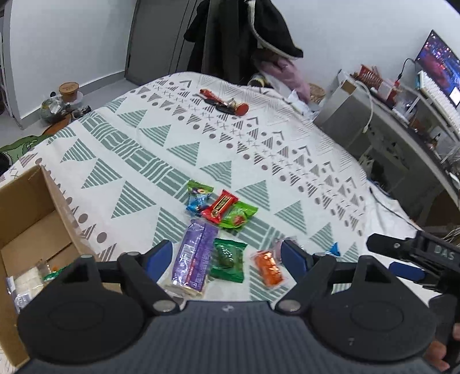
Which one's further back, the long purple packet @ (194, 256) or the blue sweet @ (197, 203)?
The blue sweet

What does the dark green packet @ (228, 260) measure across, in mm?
Approximately 42 mm

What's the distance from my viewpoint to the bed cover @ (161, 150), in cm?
Approximately 41.6 cm

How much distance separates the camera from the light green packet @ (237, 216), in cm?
Approximately 33.9 cm

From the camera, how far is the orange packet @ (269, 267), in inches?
Approximately 11.7 in

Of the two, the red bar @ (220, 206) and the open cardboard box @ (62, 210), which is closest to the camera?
The open cardboard box

